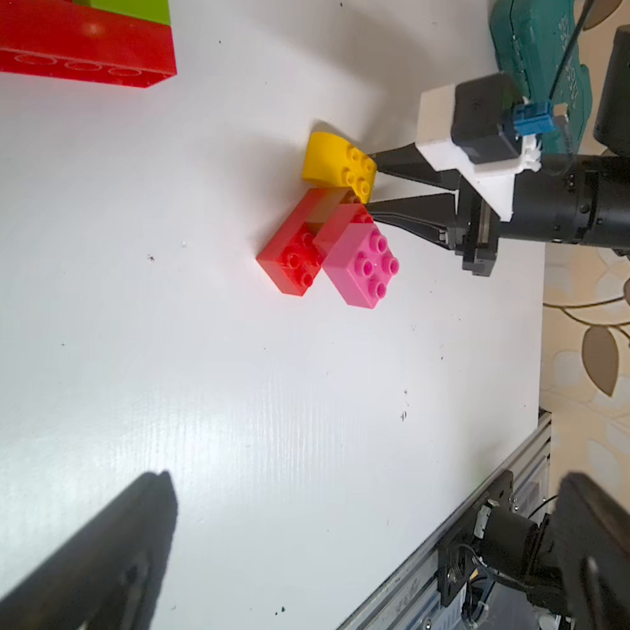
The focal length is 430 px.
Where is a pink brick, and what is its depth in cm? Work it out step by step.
Position in the image: (360, 263)
Opposite edges: (334, 284), (388, 248)
Apparent size = √((388 − 334)² + (284 − 248)²) = 65 px
True size ≈ 3.9 cm
Depth = focal length × true size ÷ apparent size = 430 × 3.9 ÷ 65 = 25.8 cm
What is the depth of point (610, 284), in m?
0.722
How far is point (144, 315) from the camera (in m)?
0.212
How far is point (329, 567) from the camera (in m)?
0.327
